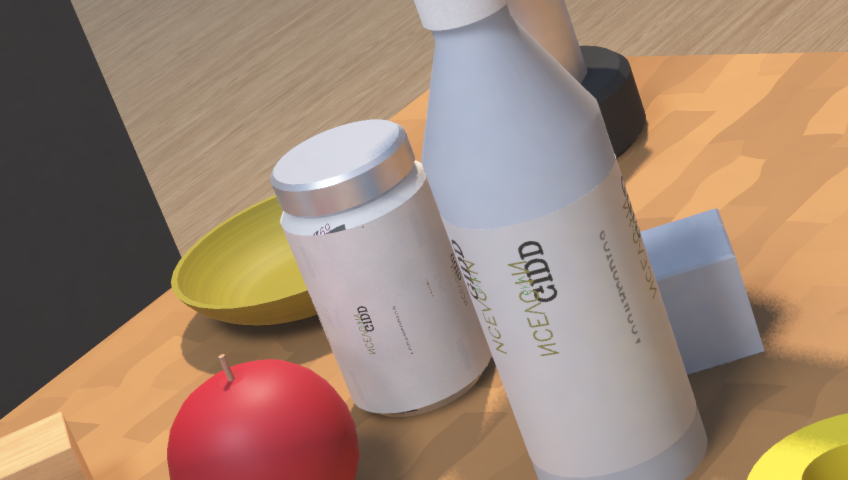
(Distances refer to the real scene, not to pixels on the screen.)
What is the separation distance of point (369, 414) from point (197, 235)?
101.11 inches

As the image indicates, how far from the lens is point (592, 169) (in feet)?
2.21

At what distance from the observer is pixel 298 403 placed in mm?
742

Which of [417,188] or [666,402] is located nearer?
[666,402]

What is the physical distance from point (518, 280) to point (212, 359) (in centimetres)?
28.5

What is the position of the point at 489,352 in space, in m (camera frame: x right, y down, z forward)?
(0.026, 0.045, 0.831)

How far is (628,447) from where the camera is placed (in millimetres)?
705

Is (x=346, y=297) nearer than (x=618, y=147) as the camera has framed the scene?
Yes

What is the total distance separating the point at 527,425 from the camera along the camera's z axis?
717 mm

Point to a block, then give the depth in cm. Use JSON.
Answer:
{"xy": [702, 291], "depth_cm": 76.4}

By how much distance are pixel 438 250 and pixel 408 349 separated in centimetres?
4.0

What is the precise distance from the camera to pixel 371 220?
781 mm

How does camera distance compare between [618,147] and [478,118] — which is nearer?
[478,118]

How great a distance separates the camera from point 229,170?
3.60 m

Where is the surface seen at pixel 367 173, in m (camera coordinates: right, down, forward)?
(-0.021, -0.025, 0.778)

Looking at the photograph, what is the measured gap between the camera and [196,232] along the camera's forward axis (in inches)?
133.58

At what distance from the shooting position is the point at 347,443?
75.2 cm

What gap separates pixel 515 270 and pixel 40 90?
0.77 m
